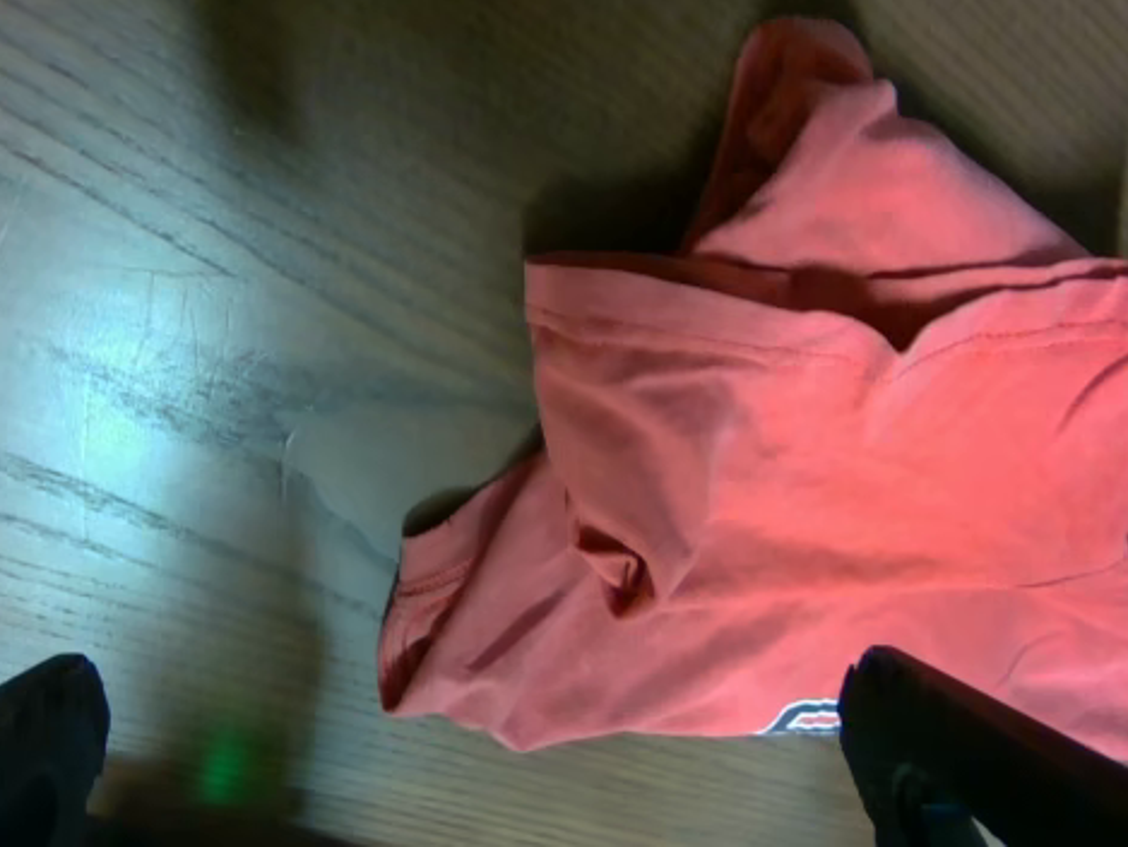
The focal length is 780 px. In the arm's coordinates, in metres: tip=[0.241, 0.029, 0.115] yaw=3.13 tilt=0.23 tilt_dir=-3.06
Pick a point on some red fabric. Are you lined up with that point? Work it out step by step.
Red fabric: at (862, 391)
Going straight down, the gripper lands at: (361, 344)
Gap right in the picture ≈ 0.138 m
Gap up in the picture ≈ -0.015 m
Picture right, in the arm's axes = (cos(yaw), sin(yaw)) = (cos(3.13), sin(3.13)) = (-1.000, 0.012)
Picture up, in the arm's axes = (-sin(yaw), cos(yaw)) = (-0.012, -1.000)
Move = gap right * picture right + gap up * picture up = 0.138 * (-1.000, 0.012) + (-0.015) * (-0.012, -1.000) = (-0.138, 0.017) m
Goal = tip + move = (0.241, 0.029) + (-0.138, 0.017) = (0.103, 0.046) m
Distance to move = sqrt((-0.138)^2 + 0.017^2) = 0.139 m
Lined up (within 0.02 m)? 0.139 >= 0.02, so no
